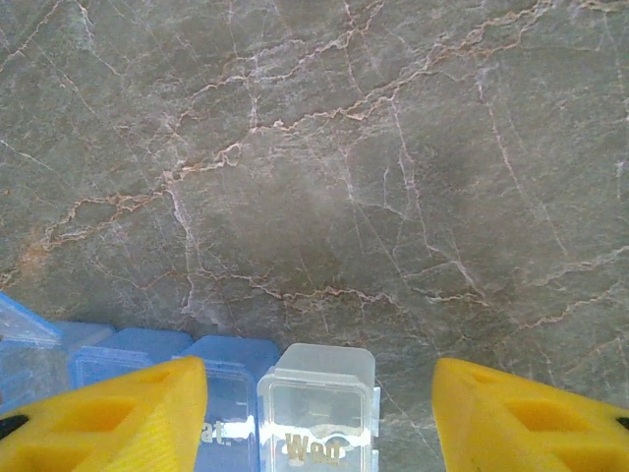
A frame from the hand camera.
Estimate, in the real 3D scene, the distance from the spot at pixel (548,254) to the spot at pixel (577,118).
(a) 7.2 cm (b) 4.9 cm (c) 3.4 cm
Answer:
(c)
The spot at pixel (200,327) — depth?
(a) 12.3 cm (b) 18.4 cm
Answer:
(a)
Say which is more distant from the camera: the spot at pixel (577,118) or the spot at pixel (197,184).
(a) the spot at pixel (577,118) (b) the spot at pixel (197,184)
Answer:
(b)
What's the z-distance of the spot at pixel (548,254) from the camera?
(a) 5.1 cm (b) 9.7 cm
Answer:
(b)
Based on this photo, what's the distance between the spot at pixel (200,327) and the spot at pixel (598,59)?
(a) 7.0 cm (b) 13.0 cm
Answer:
(b)
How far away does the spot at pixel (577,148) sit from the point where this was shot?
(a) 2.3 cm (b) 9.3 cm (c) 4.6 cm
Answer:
(b)
